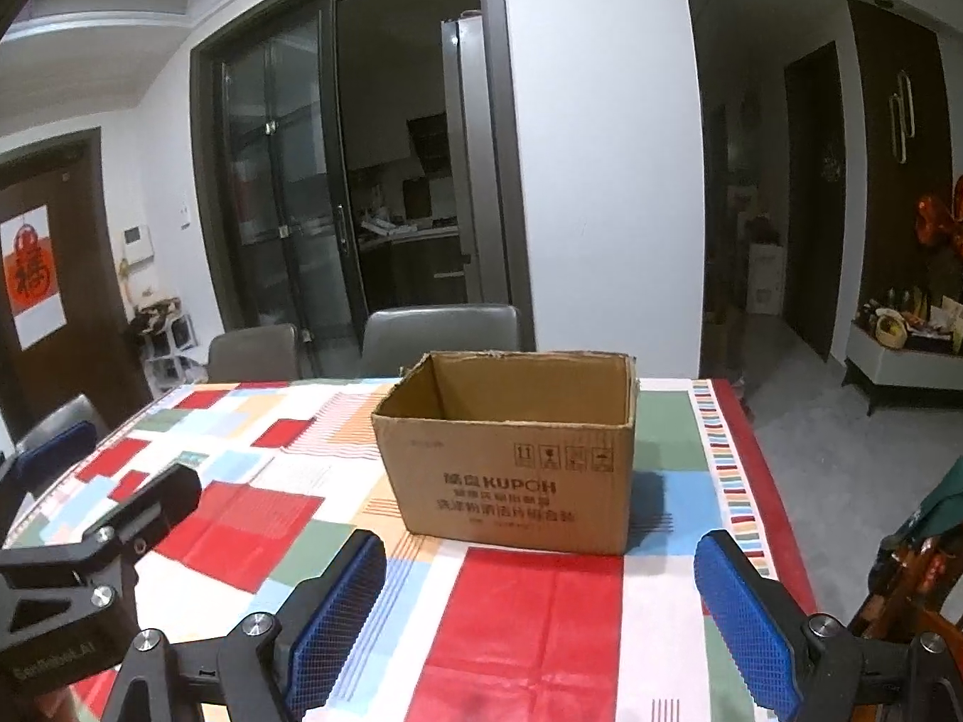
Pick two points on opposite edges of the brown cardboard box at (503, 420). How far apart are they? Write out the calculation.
Actual size ~ 20.6 cm
Opposite edges: (496, 544), (507, 353)
Apparent size = sqrt((507 - 496)**2 + (544 - 353)**2) = 191 px
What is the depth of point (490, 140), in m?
1.338
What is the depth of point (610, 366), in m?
0.463
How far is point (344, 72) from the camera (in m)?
2.764
